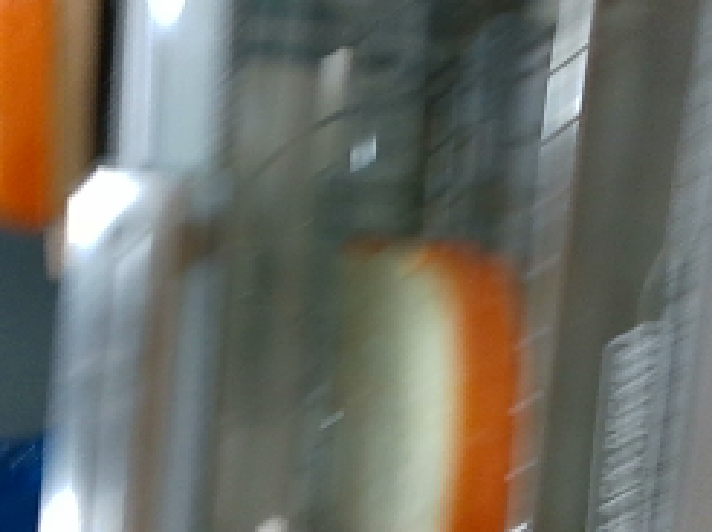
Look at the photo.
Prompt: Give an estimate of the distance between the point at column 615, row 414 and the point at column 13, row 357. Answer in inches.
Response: 18.1in

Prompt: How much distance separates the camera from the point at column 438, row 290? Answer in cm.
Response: 25.7cm

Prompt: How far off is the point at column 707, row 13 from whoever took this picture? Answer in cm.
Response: 23.7cm

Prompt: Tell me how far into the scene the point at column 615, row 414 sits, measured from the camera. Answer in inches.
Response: 10.0in

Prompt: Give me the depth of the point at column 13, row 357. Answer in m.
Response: 0.598m

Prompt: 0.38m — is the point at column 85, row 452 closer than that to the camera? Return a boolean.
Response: true

